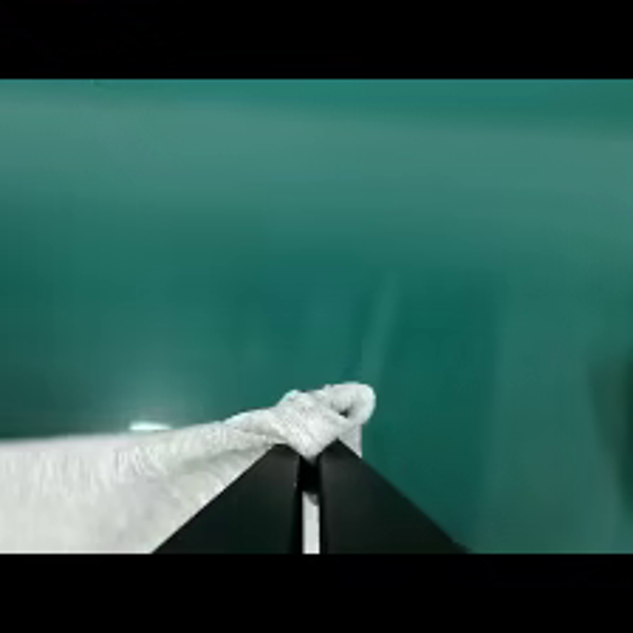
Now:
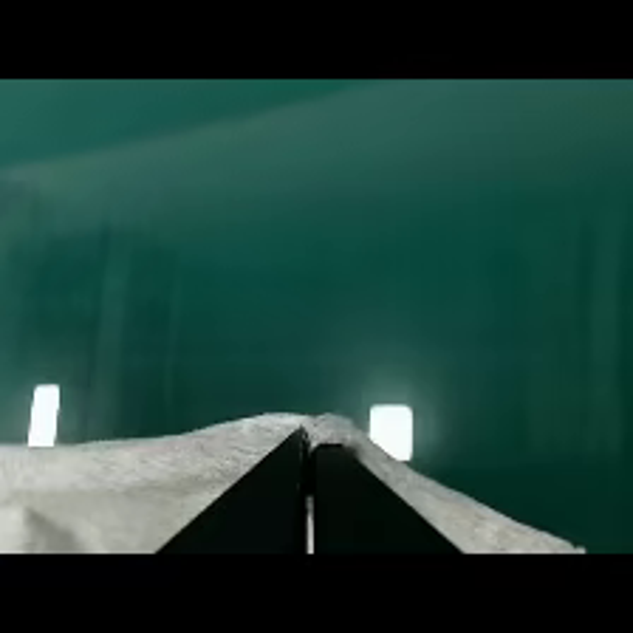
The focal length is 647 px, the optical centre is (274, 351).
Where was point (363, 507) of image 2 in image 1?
on the gripper
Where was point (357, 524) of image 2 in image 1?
on the gripper
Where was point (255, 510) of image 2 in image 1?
on the gripper
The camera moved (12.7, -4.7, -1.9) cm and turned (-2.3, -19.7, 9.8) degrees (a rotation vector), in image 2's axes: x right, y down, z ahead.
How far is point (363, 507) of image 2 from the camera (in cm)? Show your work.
In image 1: it moves with the camera, so can't triangulate
Estimated depth ≈ 12.1 cm
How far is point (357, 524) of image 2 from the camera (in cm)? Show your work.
In image 1: it moves with the camera, so can't triangulate
Estimated depth ≈ 11.5 cm
